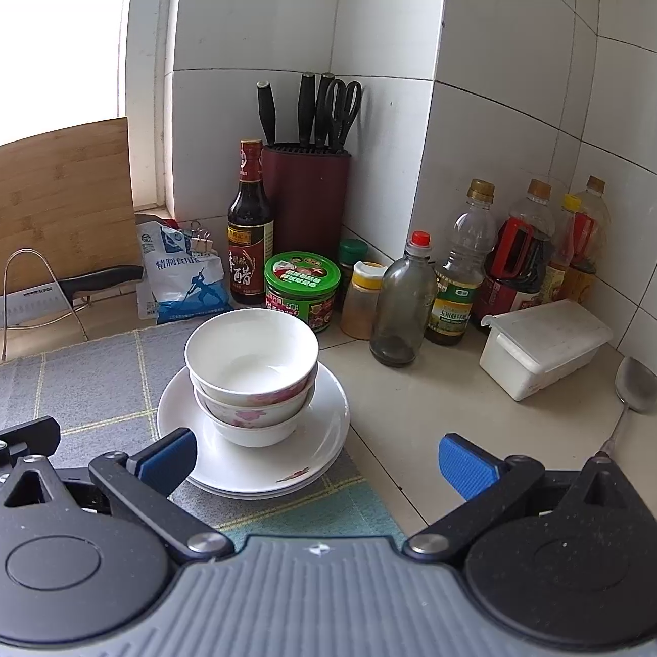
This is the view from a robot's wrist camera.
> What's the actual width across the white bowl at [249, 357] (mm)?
109
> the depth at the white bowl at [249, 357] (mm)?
347
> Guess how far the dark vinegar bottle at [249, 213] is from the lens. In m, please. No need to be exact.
0.49
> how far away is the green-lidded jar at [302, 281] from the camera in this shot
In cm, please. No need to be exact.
49
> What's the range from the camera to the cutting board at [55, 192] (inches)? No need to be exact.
16
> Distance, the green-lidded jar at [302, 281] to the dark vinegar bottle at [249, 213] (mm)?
125
